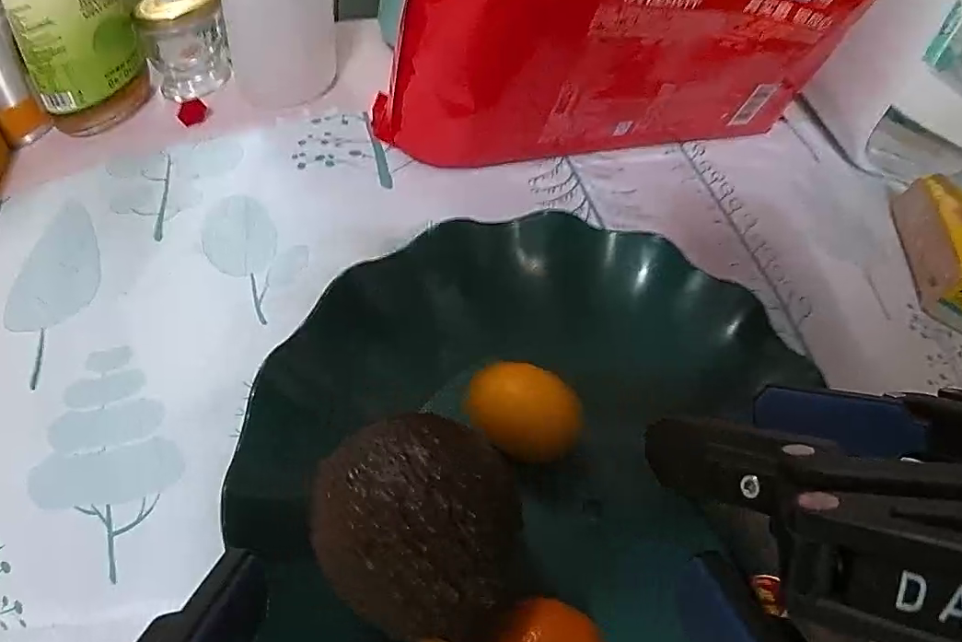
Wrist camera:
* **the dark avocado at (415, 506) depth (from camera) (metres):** 0.14
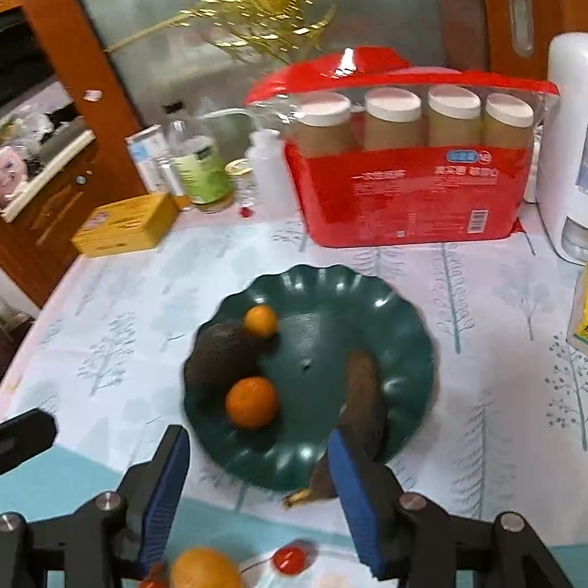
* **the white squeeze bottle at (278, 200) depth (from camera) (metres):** 0.49
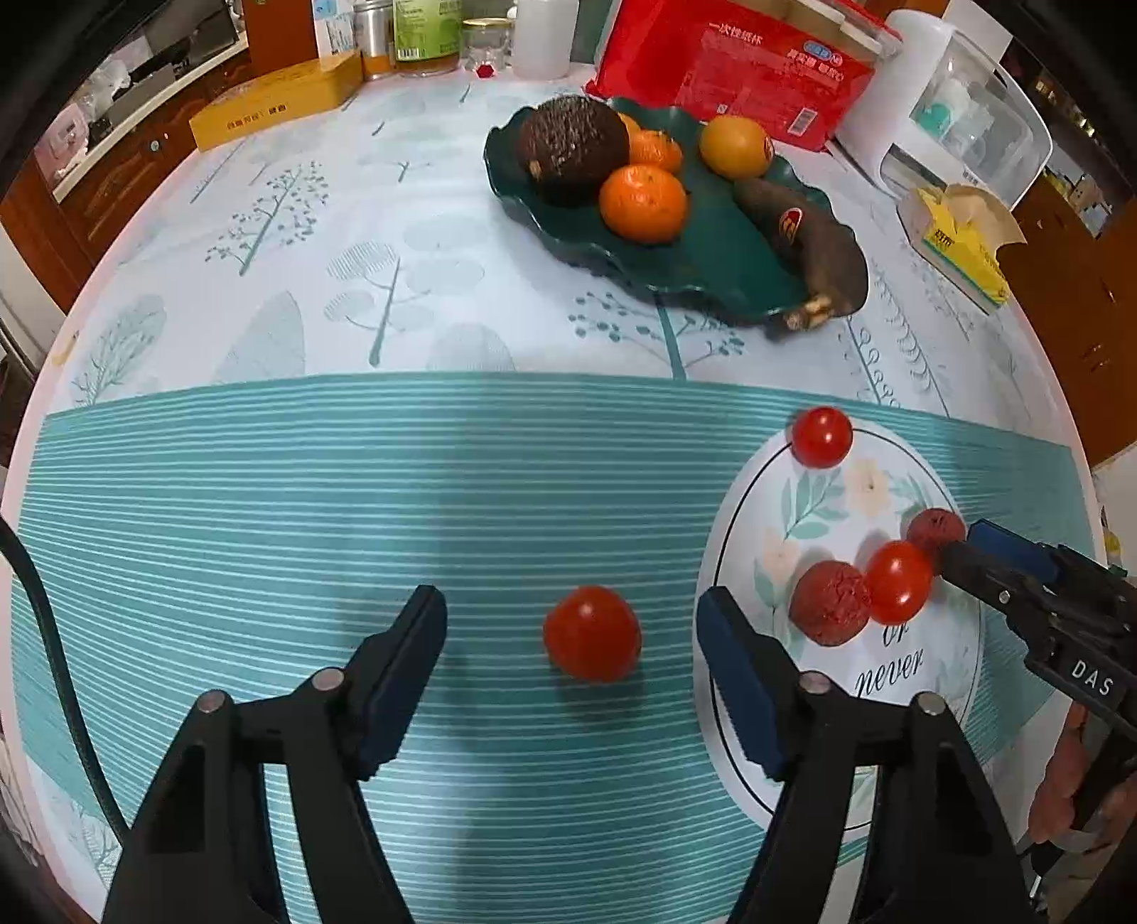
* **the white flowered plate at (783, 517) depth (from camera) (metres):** 0.16
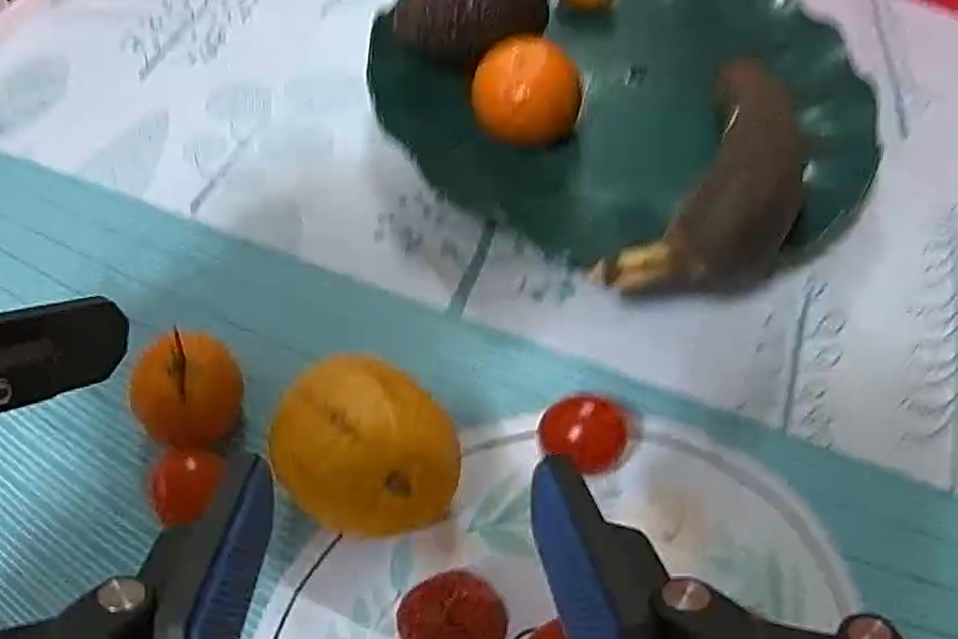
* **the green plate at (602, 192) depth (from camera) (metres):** 0.25
